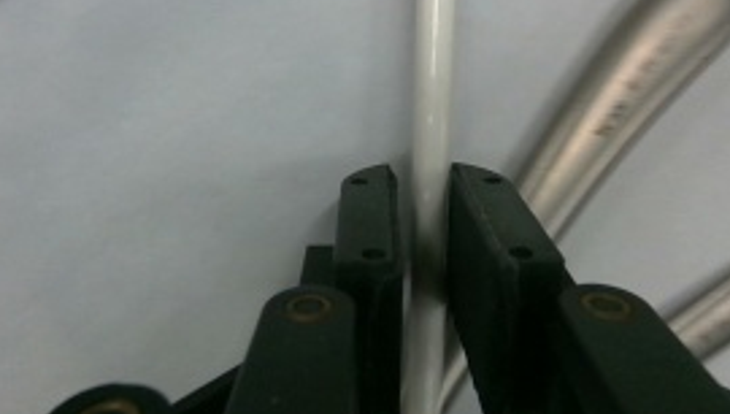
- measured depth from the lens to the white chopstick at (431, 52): 108mm
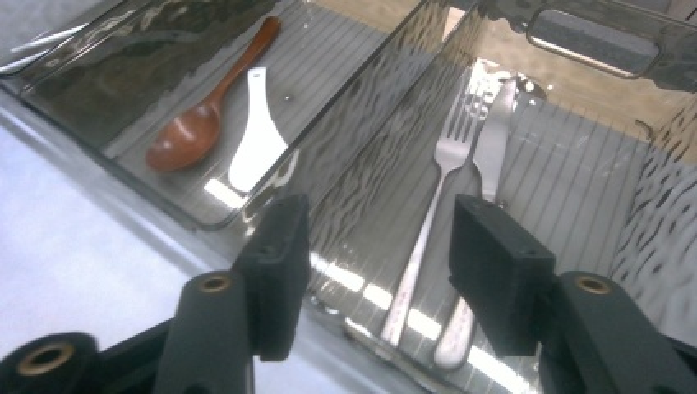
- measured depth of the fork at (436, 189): 246mm
